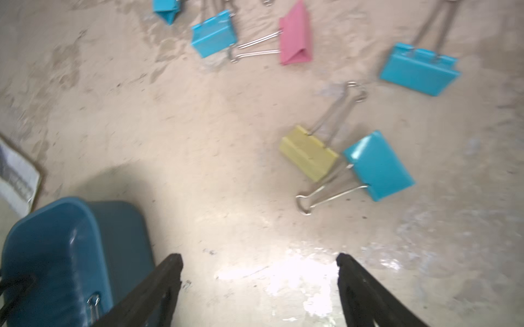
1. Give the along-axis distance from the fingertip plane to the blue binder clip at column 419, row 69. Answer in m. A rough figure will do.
About 0.11 m.
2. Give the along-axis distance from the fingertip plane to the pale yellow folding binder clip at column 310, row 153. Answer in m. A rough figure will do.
About 0.10 m.
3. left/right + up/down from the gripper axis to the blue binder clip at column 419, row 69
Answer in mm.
The alignment correction needed for the blue binder clip at column 419, row 69 in the gripper's own frame is 136 mm right and 84 mm up.
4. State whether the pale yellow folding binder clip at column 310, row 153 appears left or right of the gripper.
Hmm, right.
